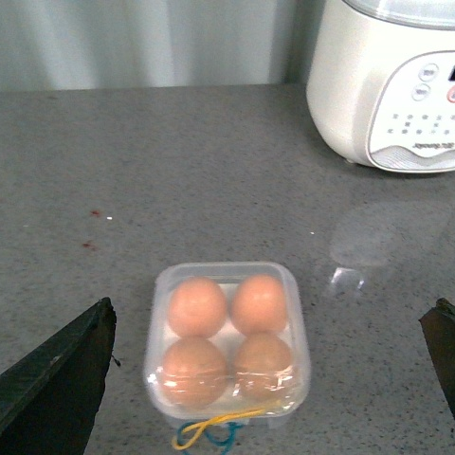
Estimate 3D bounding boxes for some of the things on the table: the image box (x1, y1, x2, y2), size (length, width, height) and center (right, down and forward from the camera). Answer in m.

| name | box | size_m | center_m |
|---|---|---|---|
| clear plastic container | [144, 262, 311, 428] | [0.096, 0.091, 0.060] | [0.000, 0.080, 0.249] |

